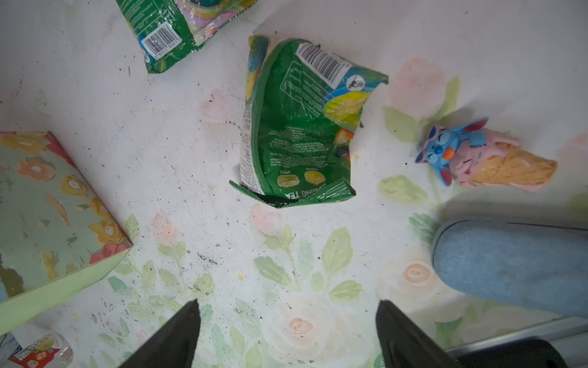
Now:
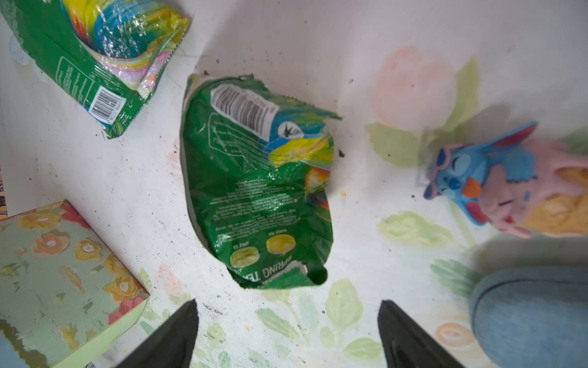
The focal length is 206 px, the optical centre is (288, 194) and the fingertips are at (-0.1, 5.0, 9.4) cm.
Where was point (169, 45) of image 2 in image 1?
[236, 7]
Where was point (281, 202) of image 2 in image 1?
[316, 149]
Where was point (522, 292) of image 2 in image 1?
[467, 226]
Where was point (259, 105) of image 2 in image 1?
[338, 61]
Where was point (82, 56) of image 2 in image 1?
out of view
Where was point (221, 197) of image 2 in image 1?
[277, 131]
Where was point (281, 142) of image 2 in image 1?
[343, 91]
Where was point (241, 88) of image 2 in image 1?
[320, 49]
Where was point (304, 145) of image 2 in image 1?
[356, 99]
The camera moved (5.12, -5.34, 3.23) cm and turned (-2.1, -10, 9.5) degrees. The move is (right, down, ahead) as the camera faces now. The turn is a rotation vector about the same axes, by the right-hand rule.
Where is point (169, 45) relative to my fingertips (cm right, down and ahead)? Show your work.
Match in image 1: (236, 7)
Lens distortion: small
Corrected for the turn = (236, 7) rotated by (2.1, 10, -9.5) degrees = (242, 9)
Shift in x = 242 - 169 = 73 px
Pixels from centre = 242 - 288 = -46 px
Depth = (focal length × move right - pixels from centre × move ahead) / shift = (206 × 5.12 - (-46) × 3.23) / 73 = (1054.72 - (-148.58)) / 73 = 1203.3 / 73 = 16.5 cm
Right of the camera ≈ -9.6 cm
Down from the camera ≈ -11.2 cm
From the fingertips = (right, down, depth) - fingertips = (-9.6, -11.2, 16.5) - (-0.1, 5.0, 9.4) = (-9.5, -16.2, 7.1) cm
Is that point where the fingertips would close? no
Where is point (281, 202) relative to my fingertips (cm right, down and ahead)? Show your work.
Match in image 1: (316, 149)
Lens distortion: small
Corrected for the turn = (316, 149) rotated by (2.1, 10, -9.5) degrees = (345, 132)
Shift in y = 132 - 202 = -70 px
Pixels from centre = 132 - 194 = -62 px
Depth = (focal length × move down - pixels from centre × move ahead) / shift = (206 × (-5.34) - (-62) × 3.23) / (-70) = (-1100.04 - (-200.26)) / (-70) = -899.78 / (-70) = 12.9 cm
Right of the camera = (x - centre x) × depth / focal length = (281 - 288) × 12.9 / 206 = -0.4 cm
Down from the camera = (y - centre y) × depth / focal length = (202 - 194) × 12.9 / 206 = 0.5 cm
From the fingertips = (right, down, depth) - fingertips = (-0.4, 0.5, 12.9) - (-0.1, 5.0, 9.4) = (-0.3, -4.5, 3.5) cm
Is that point where the fingertips would close? no
